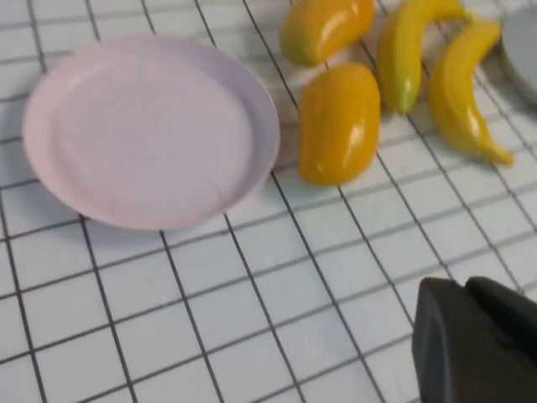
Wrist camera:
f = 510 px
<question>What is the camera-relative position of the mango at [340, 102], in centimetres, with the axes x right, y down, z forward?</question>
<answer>(5.5, -7.8, 37.3)</answer>
